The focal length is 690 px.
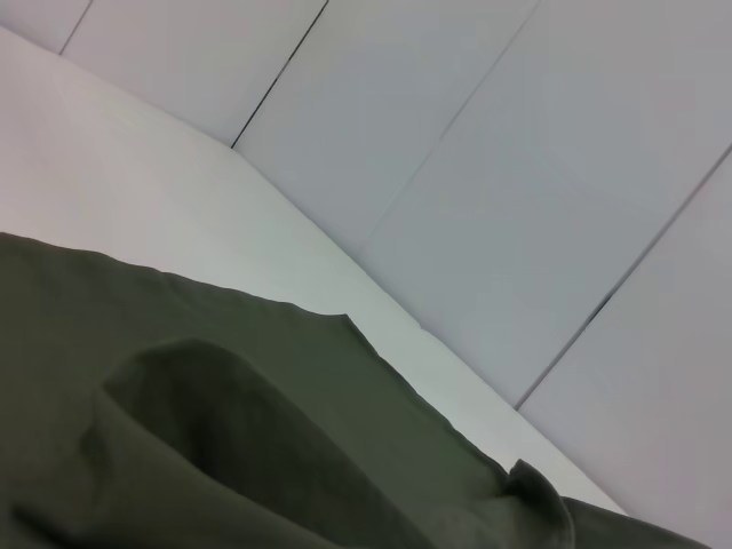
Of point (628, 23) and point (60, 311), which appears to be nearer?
point (60, 311)

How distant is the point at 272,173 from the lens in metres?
1.353

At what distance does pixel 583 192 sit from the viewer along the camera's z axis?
101.9cm

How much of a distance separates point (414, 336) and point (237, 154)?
1.979 ft

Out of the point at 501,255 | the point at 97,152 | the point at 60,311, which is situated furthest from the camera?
the point at 501,255

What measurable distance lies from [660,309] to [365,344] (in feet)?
1.434

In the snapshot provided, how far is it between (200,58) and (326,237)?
0.389m

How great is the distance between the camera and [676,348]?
2.993 feet

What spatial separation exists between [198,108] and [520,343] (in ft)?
2.403

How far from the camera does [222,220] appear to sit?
846 millimetres

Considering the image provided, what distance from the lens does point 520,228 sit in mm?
1060

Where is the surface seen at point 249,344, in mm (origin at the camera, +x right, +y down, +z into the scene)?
(-84, 51, 540)

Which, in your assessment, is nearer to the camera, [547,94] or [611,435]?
[611,435]

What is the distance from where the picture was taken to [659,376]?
916 mm

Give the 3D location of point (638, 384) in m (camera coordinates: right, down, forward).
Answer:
(0.370, 0.139, 0.927)

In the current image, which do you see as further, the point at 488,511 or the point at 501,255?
the point at 501,255

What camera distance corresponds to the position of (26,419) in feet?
0.976

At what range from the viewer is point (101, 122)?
2.889 ft

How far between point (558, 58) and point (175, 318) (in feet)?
2.708

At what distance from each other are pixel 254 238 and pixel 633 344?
0.522 meters

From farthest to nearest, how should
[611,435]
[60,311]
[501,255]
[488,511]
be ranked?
[501,255], [611,435], [488,511], [60,311]

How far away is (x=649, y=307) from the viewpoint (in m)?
0.941

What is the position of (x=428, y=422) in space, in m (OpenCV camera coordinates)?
(0.066, 0.134, 0.654)
